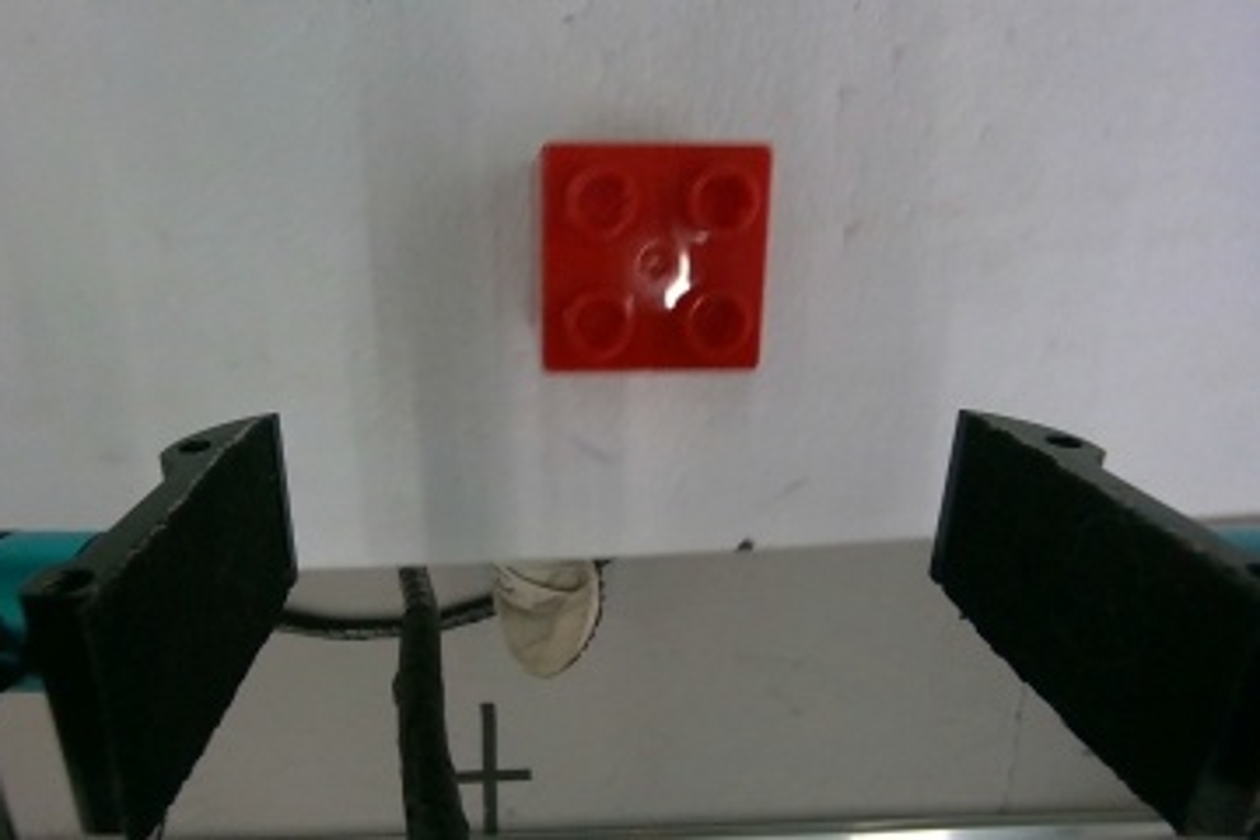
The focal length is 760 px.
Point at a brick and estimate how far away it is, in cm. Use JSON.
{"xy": [652, 257], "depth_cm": 10.7}
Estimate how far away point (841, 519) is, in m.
0.16
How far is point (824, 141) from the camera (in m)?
0.14
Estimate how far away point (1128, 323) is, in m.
0.15
